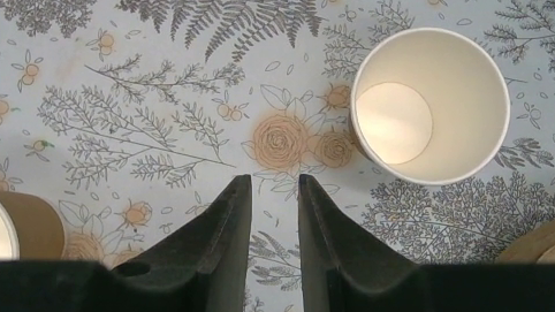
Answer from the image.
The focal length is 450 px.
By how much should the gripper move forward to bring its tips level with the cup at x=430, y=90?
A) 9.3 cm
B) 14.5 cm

B

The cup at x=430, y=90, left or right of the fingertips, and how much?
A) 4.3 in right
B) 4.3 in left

A

